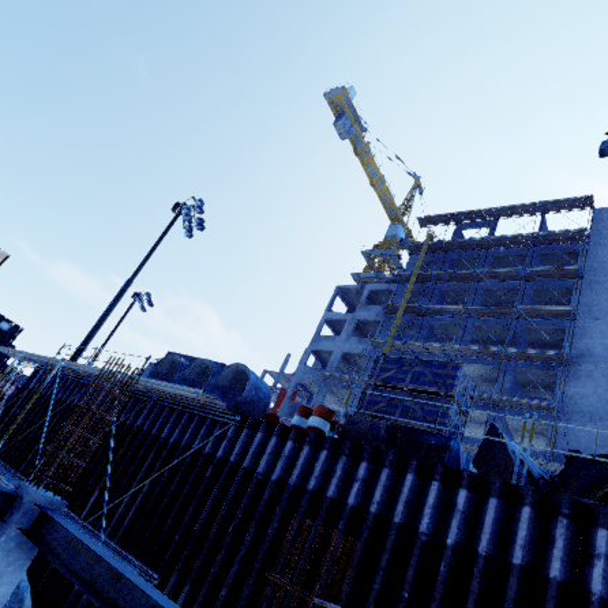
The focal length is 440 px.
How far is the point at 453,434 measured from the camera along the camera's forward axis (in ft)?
32.0

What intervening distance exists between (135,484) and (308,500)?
5663 millimetres

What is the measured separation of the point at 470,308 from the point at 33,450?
33.0m

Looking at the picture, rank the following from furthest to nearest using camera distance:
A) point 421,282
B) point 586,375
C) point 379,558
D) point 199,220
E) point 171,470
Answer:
point 421,282 → point 586,375 → point 199,220 → point 171,470 → point 379,558

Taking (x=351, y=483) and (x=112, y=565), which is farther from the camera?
(x=351, y=483)

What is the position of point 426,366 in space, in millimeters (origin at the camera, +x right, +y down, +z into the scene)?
(2956, 1538, 10552)

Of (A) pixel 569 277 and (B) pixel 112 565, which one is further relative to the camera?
(A) pixel 569 277

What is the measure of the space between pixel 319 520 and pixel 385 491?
144 centimetres

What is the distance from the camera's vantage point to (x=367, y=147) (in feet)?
204

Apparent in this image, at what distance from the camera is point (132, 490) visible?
11.6 m

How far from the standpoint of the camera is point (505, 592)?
6.29m

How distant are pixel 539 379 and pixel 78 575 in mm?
36343

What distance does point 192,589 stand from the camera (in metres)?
8.92

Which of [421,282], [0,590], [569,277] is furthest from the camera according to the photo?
[421,282]

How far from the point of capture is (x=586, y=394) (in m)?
29.8

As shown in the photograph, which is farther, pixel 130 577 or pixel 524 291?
pixel 524 291

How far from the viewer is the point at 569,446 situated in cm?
2830

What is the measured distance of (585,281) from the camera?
3520 cm

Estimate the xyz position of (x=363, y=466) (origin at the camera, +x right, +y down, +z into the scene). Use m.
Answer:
(1.20, 3.33, 8.68)

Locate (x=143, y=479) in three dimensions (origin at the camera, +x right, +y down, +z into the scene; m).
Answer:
(-4.47, 4.92, 11.84)

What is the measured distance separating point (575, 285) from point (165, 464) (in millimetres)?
35318

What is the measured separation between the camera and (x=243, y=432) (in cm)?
1092

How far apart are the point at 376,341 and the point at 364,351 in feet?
7.81
